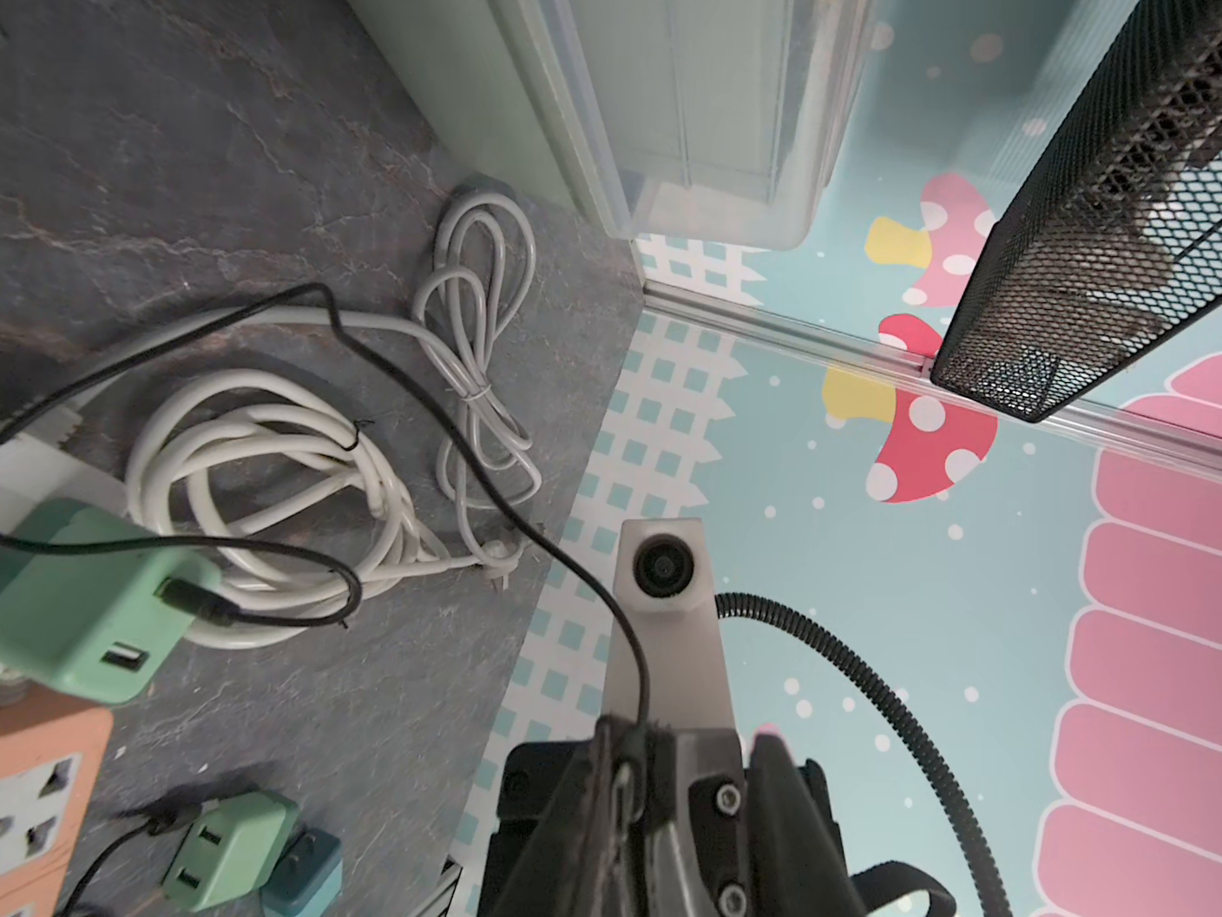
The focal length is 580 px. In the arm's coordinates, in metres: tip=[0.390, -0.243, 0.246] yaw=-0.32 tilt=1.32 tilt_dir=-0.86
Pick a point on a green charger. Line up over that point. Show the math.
Green charger: at (80, 601)
Going straight down, the gripper lands: left of the image
Offset right in the image ≈ -0.005 m, ignoring height (the point only appears right of the landing spot because of the viewpoint)
Offset up in the image ≈ -0.044 m
Image right, in the arm's axes = (cos(yaw), sin(yaw)) = (cos(-0.32), sin(-0.32)) = (0.949, -0.315)
Image up, in the arm's axes = (-sin(yaw), cos(yaw)) = (0.315, 0.949)
Move = offset right × image right + offset up × image up = -0.005 × (0.949, -0.315) + (-0.044) × (0.315, 0.949) = (-0.019, -0.040) m
Target = tip + move = (0.390, -0.243) + (-0.019, -0.040) = (0.371, -0.283) m
Distance to move = √((-0.019)² + (-0.040)²) = 0.044 m
Lined up before moving (within 0.02 m)? 0.044 ≥ 0.02, so no
